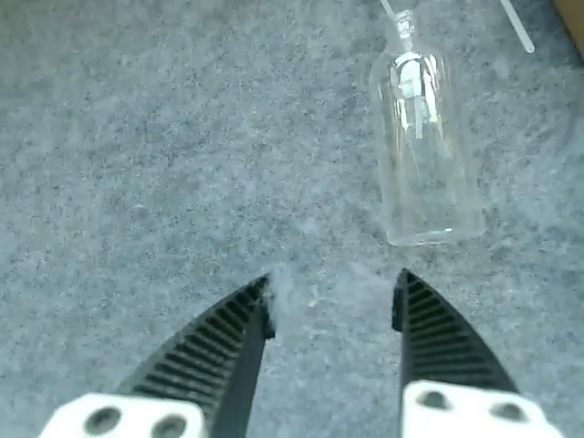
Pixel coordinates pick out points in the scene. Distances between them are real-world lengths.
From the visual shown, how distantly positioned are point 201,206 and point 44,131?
0.142m

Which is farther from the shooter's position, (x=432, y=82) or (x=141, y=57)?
(x=141, y=57)

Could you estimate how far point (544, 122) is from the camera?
196 millimetres

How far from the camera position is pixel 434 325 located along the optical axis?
100mm

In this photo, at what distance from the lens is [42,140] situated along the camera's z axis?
29.8 cm

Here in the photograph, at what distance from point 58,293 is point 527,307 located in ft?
0.934

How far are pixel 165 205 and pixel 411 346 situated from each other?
0.201 m

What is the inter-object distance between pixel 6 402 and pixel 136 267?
14.5 cm

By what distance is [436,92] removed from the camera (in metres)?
0.211

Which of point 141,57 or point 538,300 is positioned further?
point 141,57

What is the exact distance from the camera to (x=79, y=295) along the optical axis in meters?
0.278

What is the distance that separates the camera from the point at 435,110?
21.1 centimetres

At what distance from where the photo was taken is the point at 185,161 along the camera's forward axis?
258 mm

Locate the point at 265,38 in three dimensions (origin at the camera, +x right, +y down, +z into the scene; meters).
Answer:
(-0.015, -0.104, 0.241)

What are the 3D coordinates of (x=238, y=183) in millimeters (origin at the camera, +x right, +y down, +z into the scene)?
(-31, -20, 245)

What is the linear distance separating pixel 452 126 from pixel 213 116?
135 mm

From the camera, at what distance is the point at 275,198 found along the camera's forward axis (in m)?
0.236

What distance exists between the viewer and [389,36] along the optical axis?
0.220 metres

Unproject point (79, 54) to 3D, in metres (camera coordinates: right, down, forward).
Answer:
(-0.147, -0.114, 0.288)
